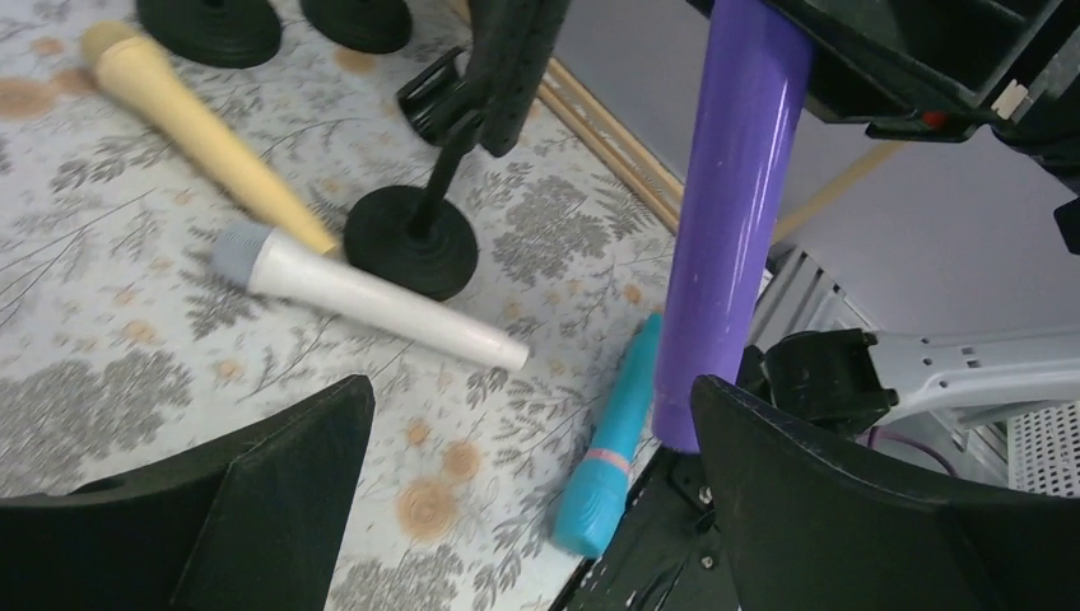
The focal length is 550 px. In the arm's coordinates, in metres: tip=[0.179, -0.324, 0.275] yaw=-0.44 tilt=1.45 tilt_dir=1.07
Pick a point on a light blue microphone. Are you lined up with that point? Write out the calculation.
Light blue microphone: pixel (597, 486)
Where the gripper would land if lowered vertically: (367, 536)
Gap right in the picture ≈ 0.147 m
Gap up in the picture ≈ 0.037 m
Picture right, in the arm's axes = (cos(yaw), sin(yaw)) = (cos(-0.44), sin(-0.44)) = (0.905, -0.426)
Picture up, in the arm's axes = (-sin(yaw), cos(yaw)) = (0.426, 0.905)
Move = gap right × picture right + gap up × picture up = 0.147 × (0.905, -0.426) + 0.037 × (0.426, 0.905) = (0.149, -0.029) m
New position = tip + move = (0.179, -0.324) + (0.149, -0.029) = (0.328, -0.353) m
Length of the move = √(0.149² + (-0.029)²) = 0.152 m
Lined up (within 0.02 m)? 0.152 ≥ 0.02, so no
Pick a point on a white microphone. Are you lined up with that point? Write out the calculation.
White microphone: pixel (260, 260)
Where the gripper would land if lowered vertically: (367, 536)
Gap right in the picture ≈ -0.103 m
Gap up in the picture ≈ 0.156 m
Picture right, in the arm's axes = (cos(yaw), sin(yaw)) = (cos(-0.44), sin(-0.44)) = (0.905, -0.426)
Picture up, in the arm's axes = (-sin(yaw), cos(yaw)) = (0.426, 0.905)
Move = gap right × picture right + gap up × picture up = -0.103 × (0.905, -0.426) + 0.156 × (0.426, 0.905) = (-0.027, 0.185) m
New position = tip + move = (0.179, -0.324) + (-0.027, 0.185) = (0.152, -0.139) m
Length of the move = √((-0.027)² + 0.185²) = 0.187 m
Lined up (within 0.02 m)? 0.187 ≥ 0.02, so no
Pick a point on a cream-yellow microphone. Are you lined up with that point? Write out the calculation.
Cream-yellow microphone: pixel (125, 57)
Where the gripper would land if lowered vertically: (367, 536)
Gap right in the picture ≈ -0.228 m
Gap up in the picture ≈ 0.296 m
Picture right, in the arm's axes = (cos(yaw), sin(yaw)) = (cos(-0.44), sin(-0.44)) = (0.905, -0.426)
Picture up, in the arm's axes = (-sin(yaw), cos(yaw)) = (0.426, 0.905)
Move = gap right × picture right + gap up × picture up = -0.228 × (0.905, -0.426) + 0.296 × (0.426, 0.905) = (-0.080, 0.365) m
New position = tip + move = (0.179, -0.324) + (-0.080, 0.365) = (0.099, 0.041) m
Length of the move = √((-0.080)² + 0.365²) = 0.374 m
Lined up (within 0.02 m)? 0.374 ≥ 0.02, so no
